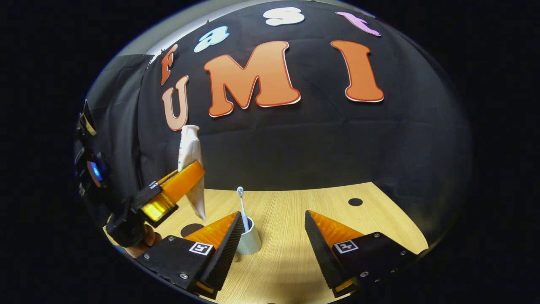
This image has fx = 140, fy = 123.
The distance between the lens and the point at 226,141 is 51 centimeters.
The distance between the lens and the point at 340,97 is 35 centimeters.
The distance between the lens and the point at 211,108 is 47 centimeters.
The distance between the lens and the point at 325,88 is 35 centimeters.
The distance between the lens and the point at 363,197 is 36 centimeters.
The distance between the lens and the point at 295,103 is 40 centimeters.
